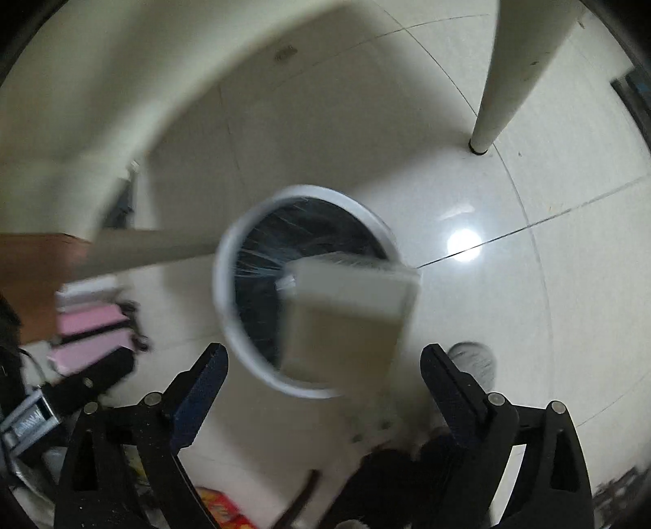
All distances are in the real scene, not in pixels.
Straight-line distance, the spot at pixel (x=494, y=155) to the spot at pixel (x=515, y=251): 169 mm.
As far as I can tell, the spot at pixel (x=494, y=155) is 318 mm from the camera.
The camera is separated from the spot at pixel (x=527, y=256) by 324 mm.
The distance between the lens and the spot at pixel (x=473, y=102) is 318 mm.
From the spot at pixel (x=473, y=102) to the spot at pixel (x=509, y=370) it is 507 mm.
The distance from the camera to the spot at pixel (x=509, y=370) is 352 mm.
